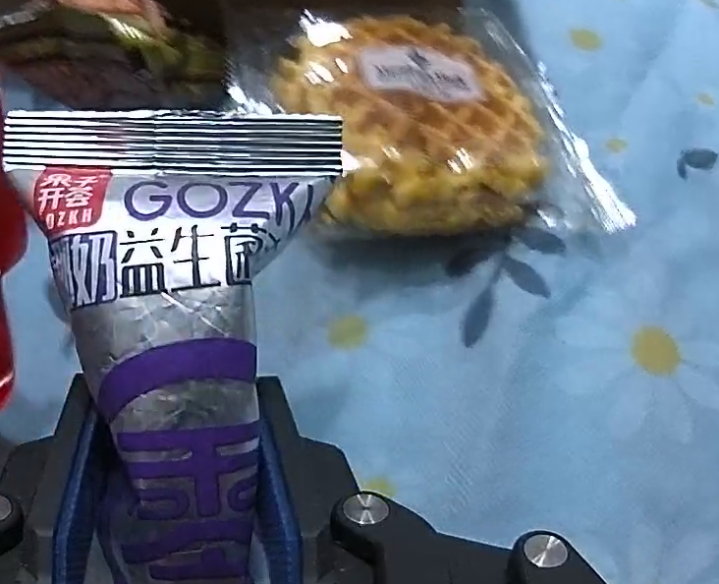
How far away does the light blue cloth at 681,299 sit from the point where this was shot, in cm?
From where the picture was taken, the light blue cloth at 681,299 is about 17.4cm away.
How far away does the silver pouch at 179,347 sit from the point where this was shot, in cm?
From where the picture was taken, the silver pouch at 179,347 is about 8.6cm away.
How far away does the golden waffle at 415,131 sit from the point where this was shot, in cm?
From where the picture was taken, the golden waffle at 415,131 is about 17.0cm away.
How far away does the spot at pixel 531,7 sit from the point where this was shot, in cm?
From where the picture was taken, the spot at pixel 531,7 is about 26.3cm away.
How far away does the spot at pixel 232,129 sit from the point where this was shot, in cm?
From where the picture was taken, the spot at pixel 232,129 is about 10.7cm away.
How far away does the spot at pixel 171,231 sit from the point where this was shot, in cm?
From where the picture was taken, the spot at pixel 171,231 is about 9.1cm away.
